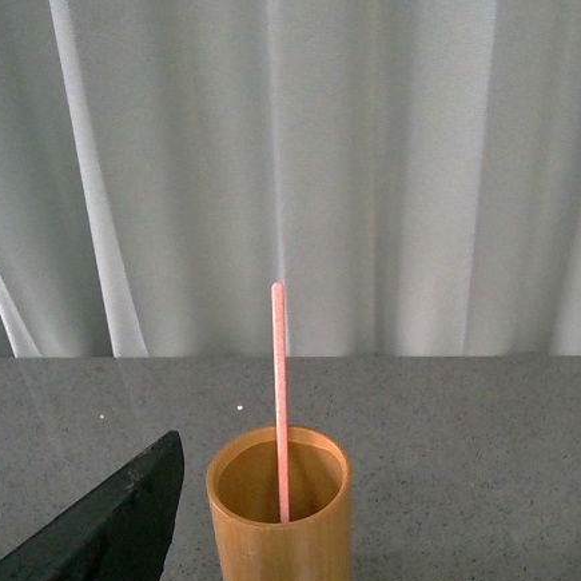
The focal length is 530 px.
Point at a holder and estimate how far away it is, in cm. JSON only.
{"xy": [282, 548], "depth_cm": 27.2}
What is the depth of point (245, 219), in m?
0.585
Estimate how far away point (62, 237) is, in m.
0.587
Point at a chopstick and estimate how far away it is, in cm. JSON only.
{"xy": [278, 402], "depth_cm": 32.4}
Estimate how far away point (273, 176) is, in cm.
53.1
